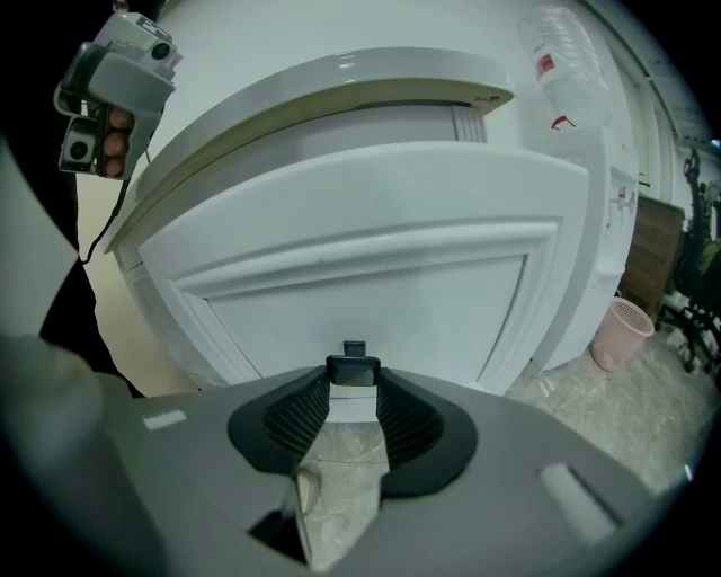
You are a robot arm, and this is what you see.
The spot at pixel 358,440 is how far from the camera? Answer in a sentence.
In camera coordinates, the spot at pixel 358,440 has a depth of 452 mm.
